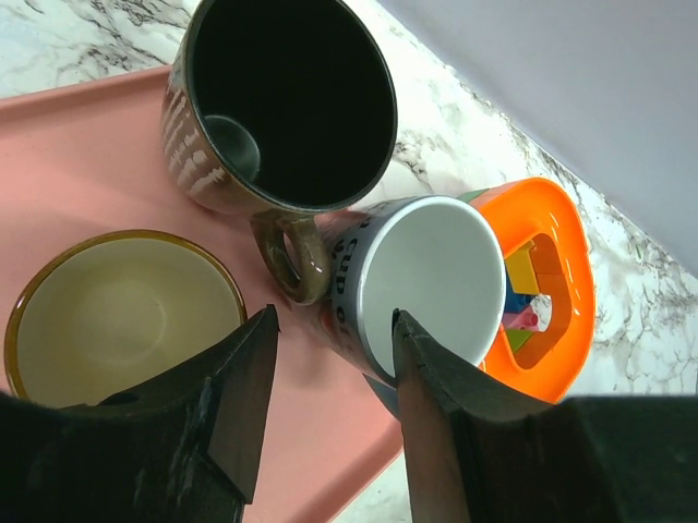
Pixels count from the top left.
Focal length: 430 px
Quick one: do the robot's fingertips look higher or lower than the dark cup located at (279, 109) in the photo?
Lower
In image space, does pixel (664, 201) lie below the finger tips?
No
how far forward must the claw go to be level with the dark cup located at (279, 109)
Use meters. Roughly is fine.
Roughly 0.07 m
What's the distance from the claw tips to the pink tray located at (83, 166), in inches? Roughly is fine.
Roughly 4 in
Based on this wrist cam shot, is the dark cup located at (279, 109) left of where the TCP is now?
Yes
